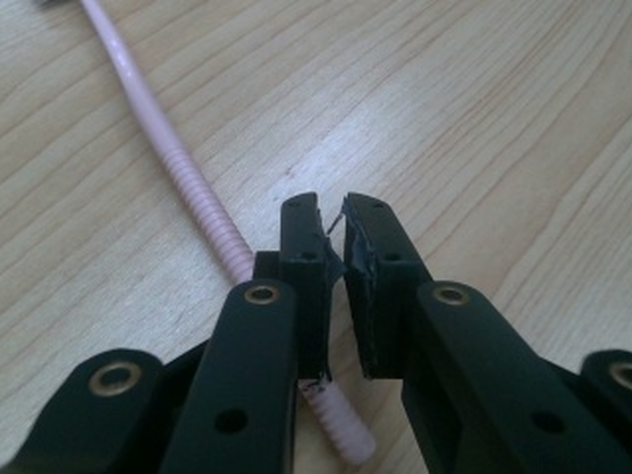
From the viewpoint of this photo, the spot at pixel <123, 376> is 0.06 metres away.
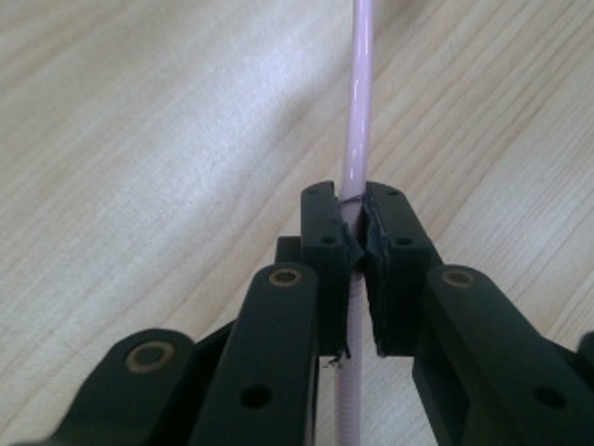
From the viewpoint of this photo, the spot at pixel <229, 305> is 0.16 metres away.
